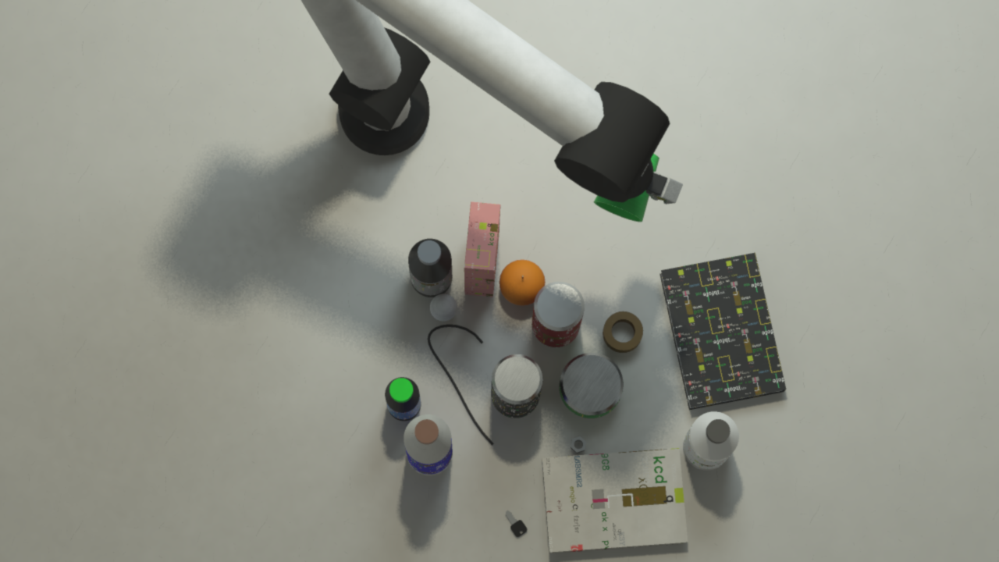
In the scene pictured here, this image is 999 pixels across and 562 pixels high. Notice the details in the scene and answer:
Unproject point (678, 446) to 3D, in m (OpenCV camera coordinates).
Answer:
(0.240, 0.221, 2.831)

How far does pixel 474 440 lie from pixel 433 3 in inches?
28.12

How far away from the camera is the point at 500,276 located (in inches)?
111.88

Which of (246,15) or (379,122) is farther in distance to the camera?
(246,15)

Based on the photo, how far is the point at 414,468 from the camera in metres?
2.810

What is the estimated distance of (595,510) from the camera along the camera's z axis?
279.1cm

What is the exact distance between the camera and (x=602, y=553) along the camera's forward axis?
279.9 centimetres

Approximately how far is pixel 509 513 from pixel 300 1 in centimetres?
77.6

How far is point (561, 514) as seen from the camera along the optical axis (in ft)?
9.151

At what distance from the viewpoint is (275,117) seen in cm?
292.6

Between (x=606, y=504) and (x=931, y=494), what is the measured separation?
1.436 ft

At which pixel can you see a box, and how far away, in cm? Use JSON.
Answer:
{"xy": [481, 249], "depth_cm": 272.4}

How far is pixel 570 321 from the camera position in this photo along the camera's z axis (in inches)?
107.96

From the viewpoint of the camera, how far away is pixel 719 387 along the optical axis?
111.30 inches

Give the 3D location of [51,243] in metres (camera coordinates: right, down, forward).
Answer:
(-0.611, -0.051, 2.882)

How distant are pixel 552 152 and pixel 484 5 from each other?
23.4 cm
